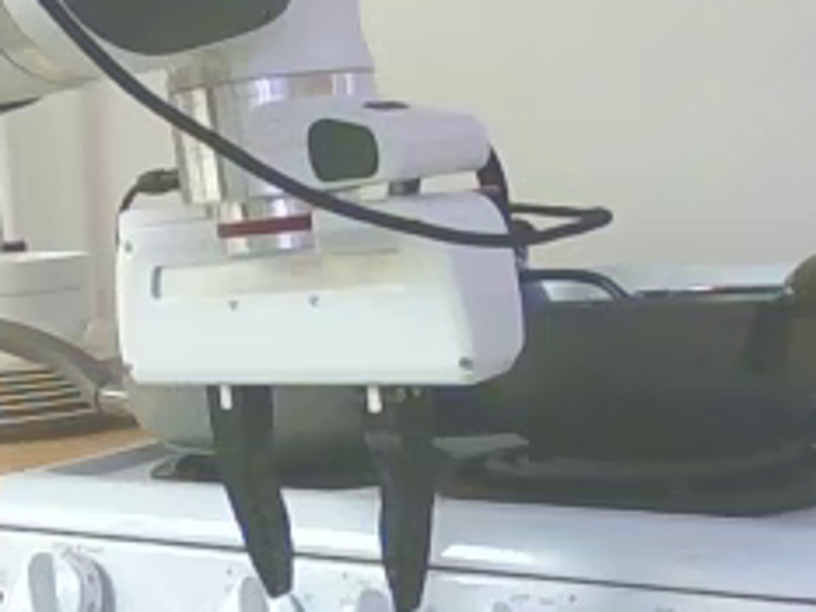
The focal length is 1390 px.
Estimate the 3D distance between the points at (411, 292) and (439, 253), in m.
0.02
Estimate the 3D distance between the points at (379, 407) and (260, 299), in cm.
7.0
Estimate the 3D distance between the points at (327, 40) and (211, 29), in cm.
6.8
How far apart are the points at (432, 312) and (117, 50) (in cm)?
15.0
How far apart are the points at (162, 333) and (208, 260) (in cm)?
4.4
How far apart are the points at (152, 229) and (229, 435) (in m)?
0.10
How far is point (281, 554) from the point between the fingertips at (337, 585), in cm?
3.5
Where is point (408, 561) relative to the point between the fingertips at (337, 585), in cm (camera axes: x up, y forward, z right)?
1.5, -3.3, 3.1
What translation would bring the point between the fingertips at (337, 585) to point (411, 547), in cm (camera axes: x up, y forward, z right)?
2.1, -3.2, 3.2
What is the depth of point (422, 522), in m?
0.58
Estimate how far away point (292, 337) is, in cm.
57.6
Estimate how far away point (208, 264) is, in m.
0.60
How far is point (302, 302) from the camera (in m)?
0.57
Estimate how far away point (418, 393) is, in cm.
55.9
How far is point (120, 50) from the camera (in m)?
0.47
